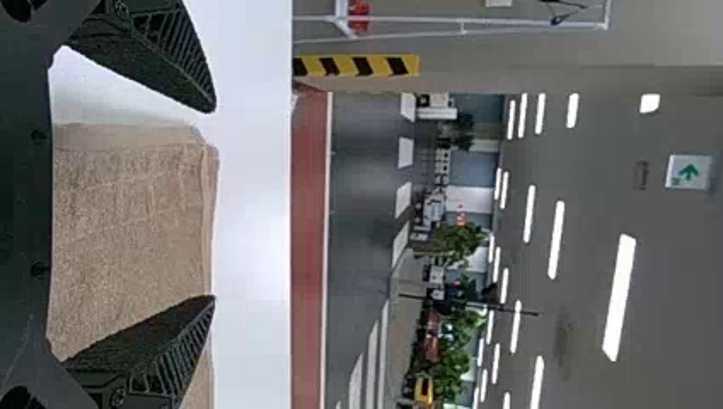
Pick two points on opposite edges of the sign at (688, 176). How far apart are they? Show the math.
Actual size: about 21.4 cm
Opposite edges: (688, 155), (688, 188)
Apparent size = 188 - 155 = 33 px
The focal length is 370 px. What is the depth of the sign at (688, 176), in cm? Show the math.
Distance = focal length * actual size / apparent size = 370 * 21.4 / 33 = 239.9 cm
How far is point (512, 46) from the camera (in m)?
1.758
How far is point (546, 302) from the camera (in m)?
6.282
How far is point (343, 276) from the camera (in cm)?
392.5
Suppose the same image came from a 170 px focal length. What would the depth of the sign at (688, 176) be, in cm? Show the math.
Distance = focal length * actual size / apparent size = 170 * 21.4 / 33 = 110.2 cm
